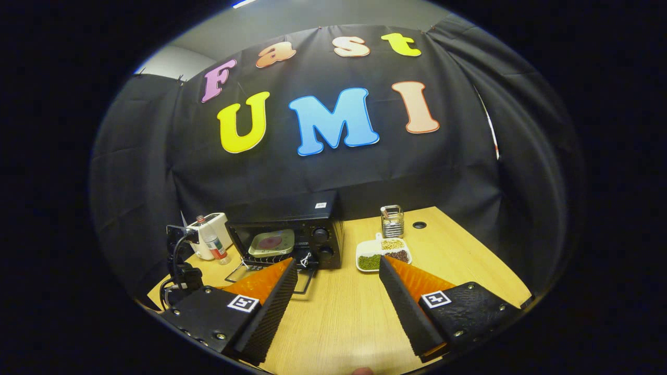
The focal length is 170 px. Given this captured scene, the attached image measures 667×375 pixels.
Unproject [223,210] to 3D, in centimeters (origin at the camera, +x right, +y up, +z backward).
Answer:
(-58.1, -11.4, -71.8)

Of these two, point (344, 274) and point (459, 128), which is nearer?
point (344, 274)

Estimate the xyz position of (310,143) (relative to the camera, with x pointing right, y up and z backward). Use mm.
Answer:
(-96, 214, -627)

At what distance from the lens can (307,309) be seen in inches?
11.08

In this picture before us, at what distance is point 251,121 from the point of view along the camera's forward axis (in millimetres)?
613

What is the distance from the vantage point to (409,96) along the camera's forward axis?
556mm

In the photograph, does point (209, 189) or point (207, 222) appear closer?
point (207, 222)

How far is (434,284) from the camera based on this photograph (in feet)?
0.27

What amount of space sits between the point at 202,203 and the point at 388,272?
985mm

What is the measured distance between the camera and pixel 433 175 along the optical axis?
2.076 ft

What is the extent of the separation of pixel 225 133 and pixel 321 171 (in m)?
0.52

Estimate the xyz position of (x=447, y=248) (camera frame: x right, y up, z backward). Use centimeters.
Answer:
(34.0, -19.8, -39.3)

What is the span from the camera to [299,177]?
2.178 ft

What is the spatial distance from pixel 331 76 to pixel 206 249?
0.94m

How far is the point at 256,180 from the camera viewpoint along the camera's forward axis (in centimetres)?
67.5

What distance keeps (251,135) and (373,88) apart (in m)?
0.57

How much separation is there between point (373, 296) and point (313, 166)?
0.55m

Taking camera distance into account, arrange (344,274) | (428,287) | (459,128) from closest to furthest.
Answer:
(428,287) → (344,274) → (459,128)

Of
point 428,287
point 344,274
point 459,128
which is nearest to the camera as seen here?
point 428,287

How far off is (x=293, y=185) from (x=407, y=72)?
31.55 inches

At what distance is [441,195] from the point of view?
65.2 centimetres

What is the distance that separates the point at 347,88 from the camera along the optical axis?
567 mm

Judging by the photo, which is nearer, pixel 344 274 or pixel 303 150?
pixel 344 274
